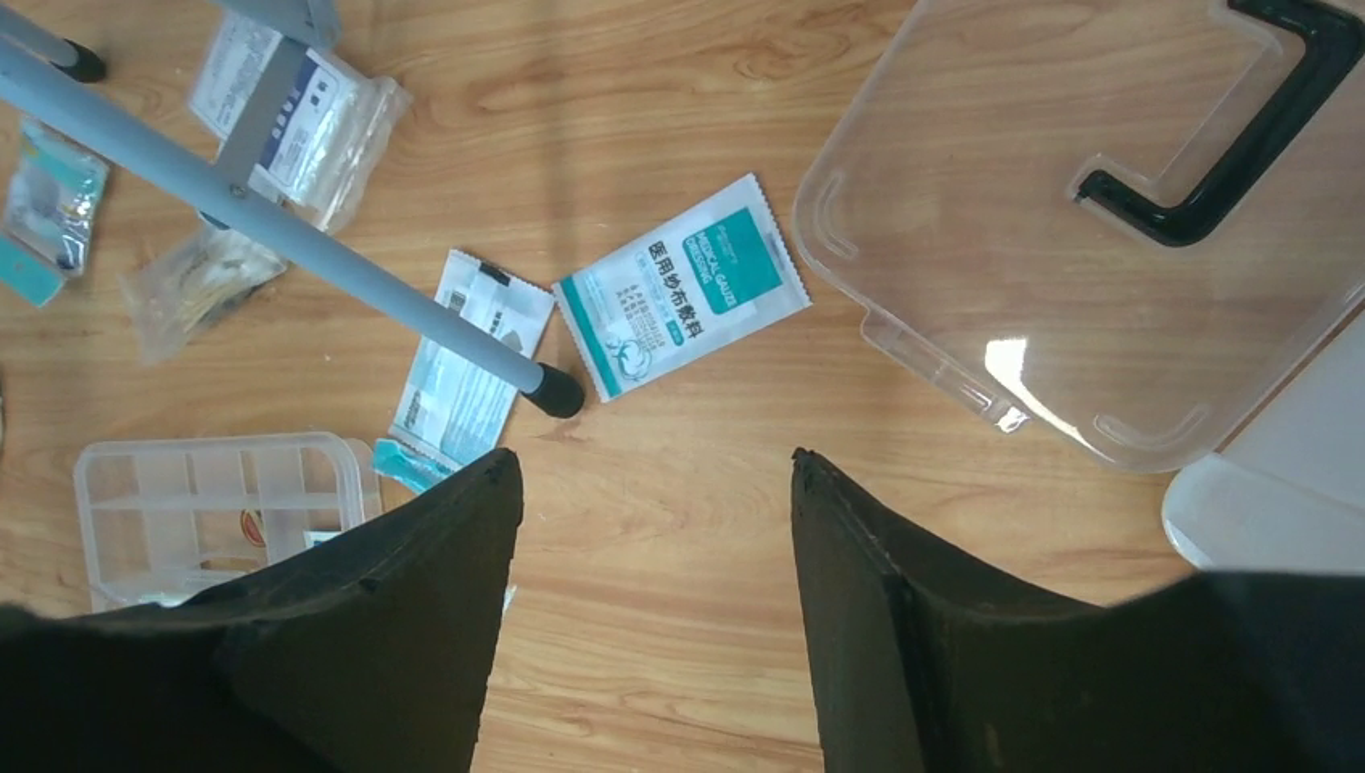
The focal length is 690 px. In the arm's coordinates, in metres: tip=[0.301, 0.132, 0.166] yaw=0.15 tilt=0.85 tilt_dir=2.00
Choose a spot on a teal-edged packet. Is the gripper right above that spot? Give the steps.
Teal-edged packet: pixel (699, 282)
Spot straight below the gripper: (774, 401)
Gap right in the picture ≈ -0.032 m
Gap up in the picture ≈ 0.050 m
Picture right, in the arm's axes = (cos(yaw), sin(yaw)) = (cos(0.15), sin(0.15)) = (0.989, 0.149)
Picture up, in the arm's axes = (-sin(yaw), cos(yaw)) = (-0.149, 0.989)
Move = gap right · picture right + gap up · picture up = -0.032 · (0.989, 0.149) + 0.050 · (-0.149, 0.989) = (-0.039, 0.045) m
New position = tip + move = (0.301, 0.132) + (-0.039, 0.045) = (0.262, 0.177) m
Length of the move = √((-0.039)² + 0.045²) = 0.060 m
Lined up (within 0.02 m)? 0.060 ≥ 0.02, so no
